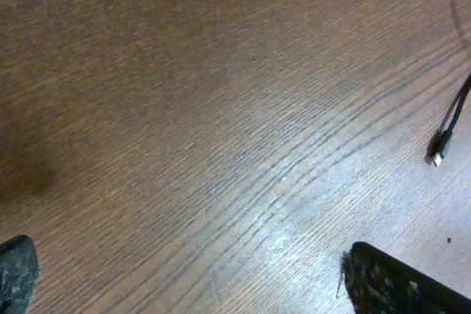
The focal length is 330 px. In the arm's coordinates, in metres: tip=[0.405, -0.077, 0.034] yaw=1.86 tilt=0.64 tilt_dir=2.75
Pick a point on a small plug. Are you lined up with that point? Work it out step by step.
Small plug: at (444, 140)
Going straight down, the gripper lands at: (148, 223)
Error right in the image: about 0.225 m
Error up in the image: about 0.041 m
Image right, in the arm's axes = (cos(yaw), sin(yaw)) = (cos(1.86), sin(1.86)) = (-0.285, 0.958)
Image up, in the arm's axes = (-sin(yaw), cos(yaw)) = (-0.958, -0.285)
Move = error right * image right + error up * image up = 0.225 * (-0.285, 0.958) + 0.041 * (-0.958, -0.285) = (-0.103, 0.204) m
Target = tip + move = (0.405, -0.077) + (-0.103, 0.204) = (0.302, 0.127) m
Distance to move = sqrt((-0.103)^2 + 0.204^2) = 0.229 m
Lined up (within 0.02 m)? 0.229 >= 0.02, so no
